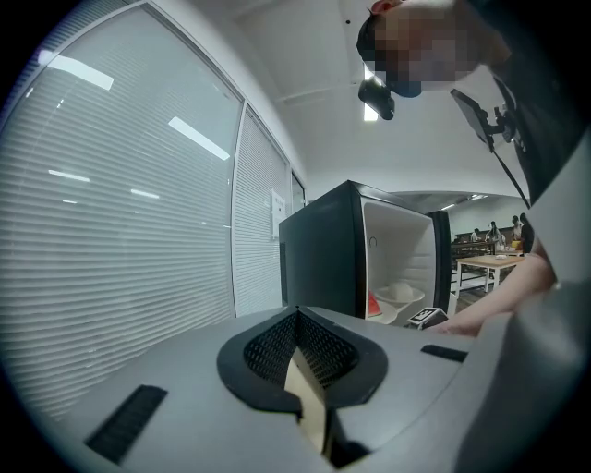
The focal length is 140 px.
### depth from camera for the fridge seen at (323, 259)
24.2 cm.

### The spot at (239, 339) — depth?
6.1 cm.

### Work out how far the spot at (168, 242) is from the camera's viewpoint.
44.3 cm.

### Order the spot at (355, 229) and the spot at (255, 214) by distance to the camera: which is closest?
The spot at (355, 229).

